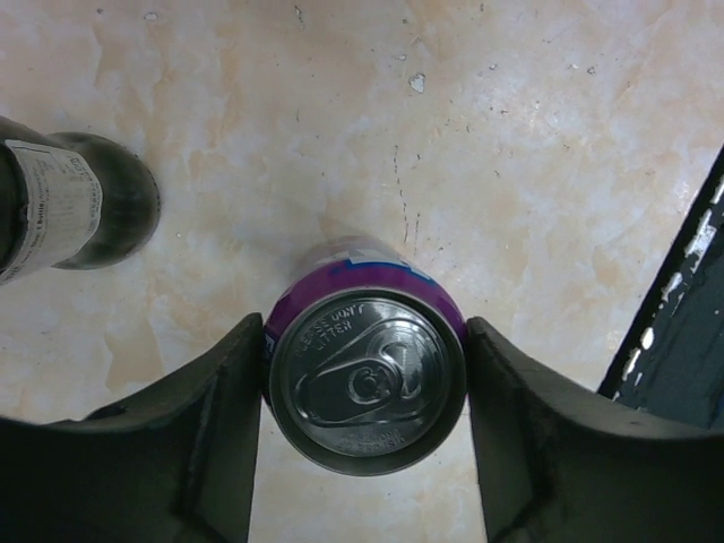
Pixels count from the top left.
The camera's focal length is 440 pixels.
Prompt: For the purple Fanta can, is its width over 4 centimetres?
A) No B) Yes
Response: B

